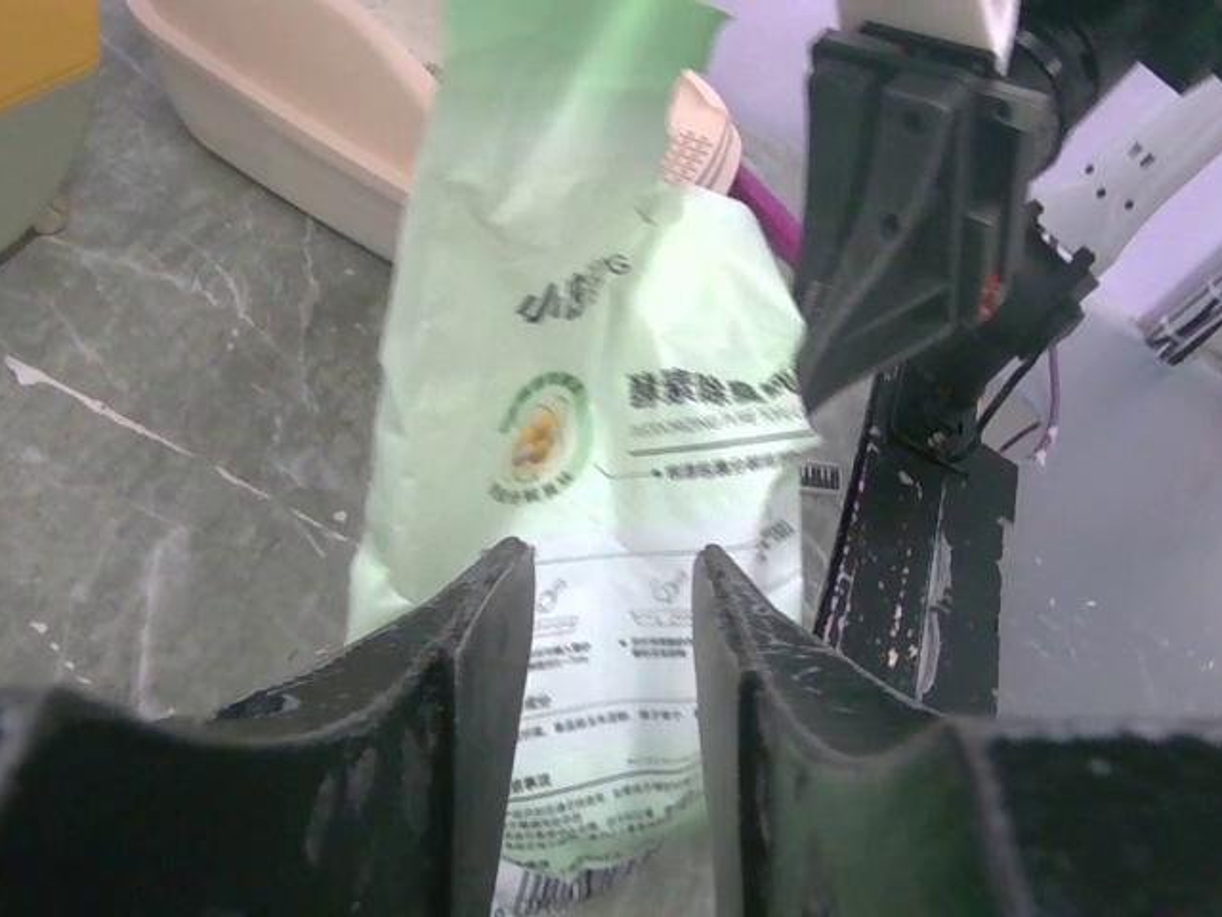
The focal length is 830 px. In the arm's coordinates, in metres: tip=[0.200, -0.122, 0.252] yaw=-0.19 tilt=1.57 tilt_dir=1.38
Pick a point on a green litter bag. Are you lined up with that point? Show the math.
Green litter bag: pixel (596, 430)
Where the gripper would land if lowered straight down: (420, 867)
Error right in the picture ≈ 0.016 m
Error up in the picture ≈ 0.100 m
Picture right, in the arm's axes = (cos(yaw), sin(yaw)) = (cos(-0.19), sin(-0.19)) = (0.982, -0.189)
Picture up, in the arm's axes = (-sin(yaw), cos(yaw)) = (0.189, 0.982)
Move = error right · picture right + error up · picture up = 0.016 · (0.982, -0.189) + 0.100 · (0.189, 0.982) = (0.035, 0.095) m
Goal = tip + move = (0.200, -0.122) + (0.035, 0.095) = (0.235, -0.027) m
Distance to move = √(0.035² + 0.095²) = 0.101 m
Lined up (within 0.02 m)? 0.101 ≥ 0.02, so no
